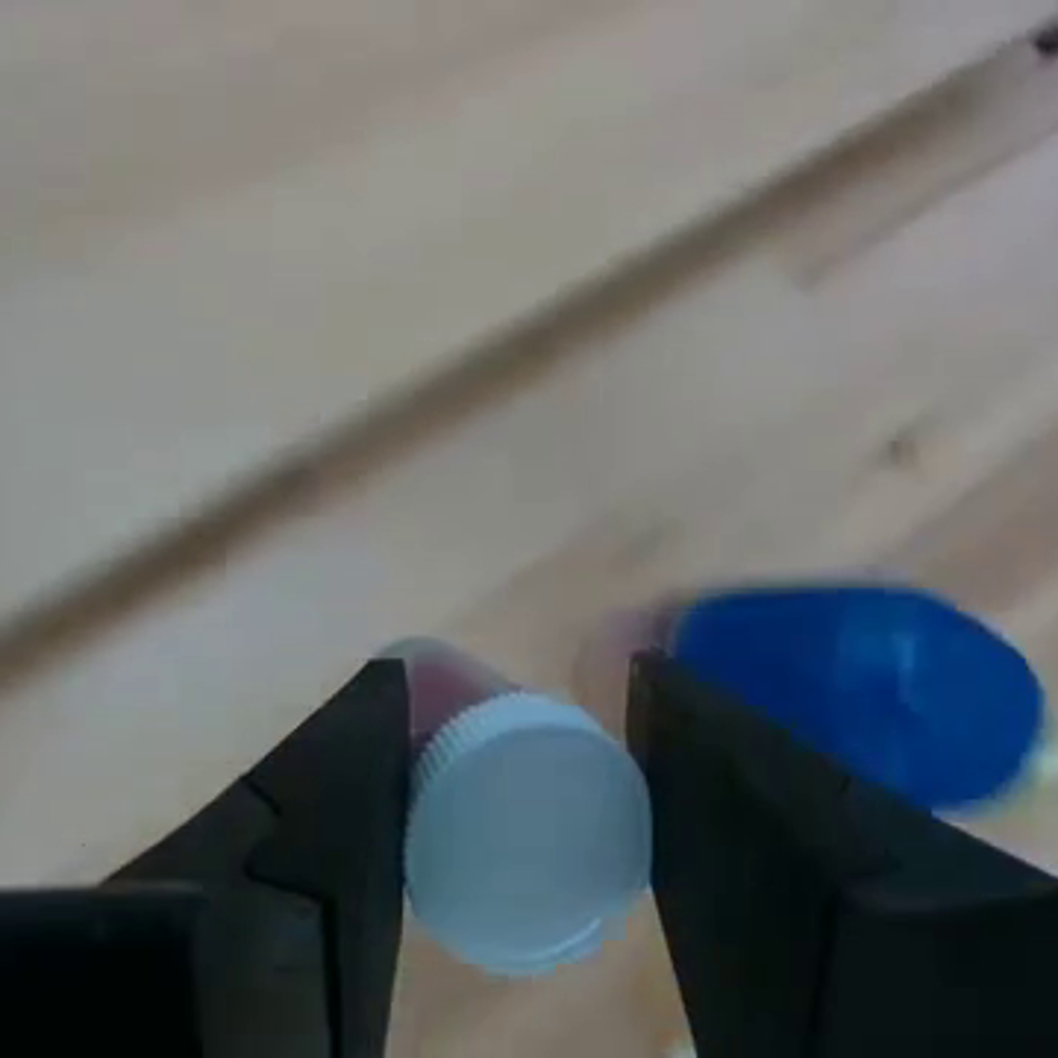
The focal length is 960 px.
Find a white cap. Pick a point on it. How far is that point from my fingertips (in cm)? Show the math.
Where the fingertips would meet: pixel (512, 705), depth ~ 11.0 cm
White cap: pixel (527, 821), depth ~ 9.3 cm
Forward = object depth - fingertip depth = 9.3 - 11.0 = -1.7 cm
Right of the fingertips ~ 0.0 cm
Down from the fingertips ~ 0.8 cm
Total distance = sqrt(forward**2 + right**2 + down**2) = sqrt((-1.7)**2 + 0.0**2 + 0.8**2) = 1.9 cm
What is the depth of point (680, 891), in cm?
8.8
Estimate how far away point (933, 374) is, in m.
0.28
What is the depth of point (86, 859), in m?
0.22
